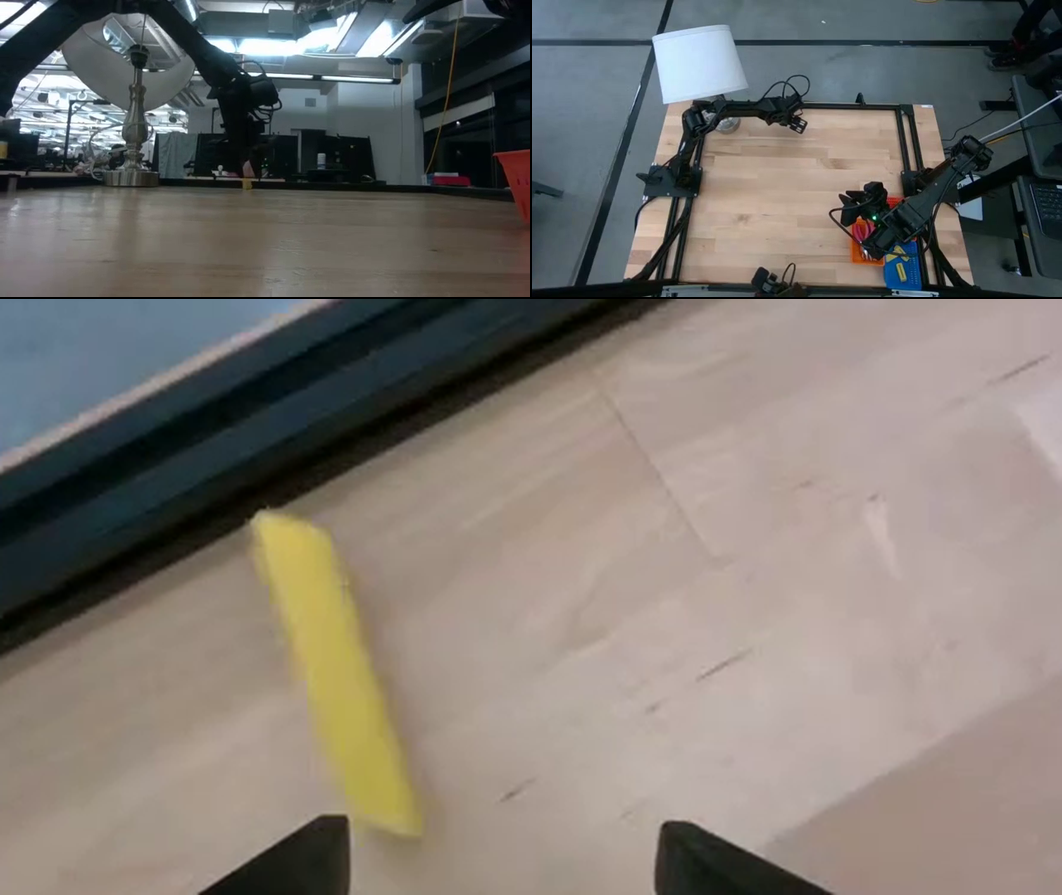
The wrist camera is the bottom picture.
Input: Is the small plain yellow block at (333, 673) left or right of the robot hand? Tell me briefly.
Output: From what I can see, left.
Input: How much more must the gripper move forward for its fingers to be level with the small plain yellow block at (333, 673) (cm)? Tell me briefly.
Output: 3.9cm in the pointing direction.
